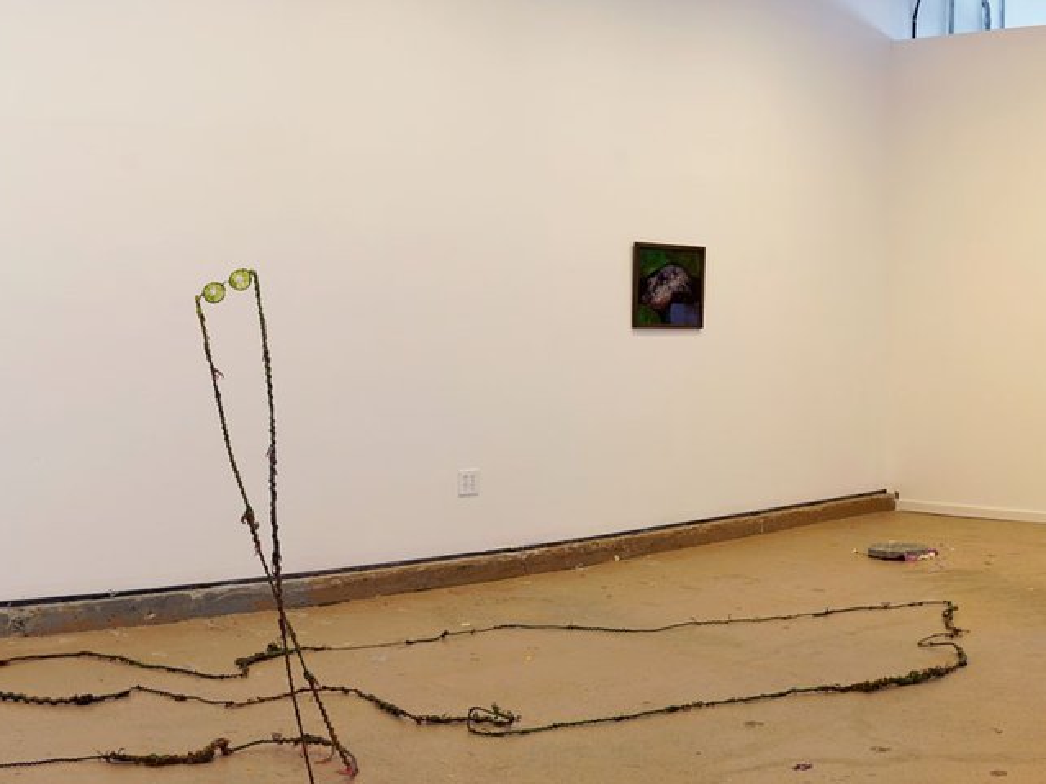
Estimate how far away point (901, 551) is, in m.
7.264
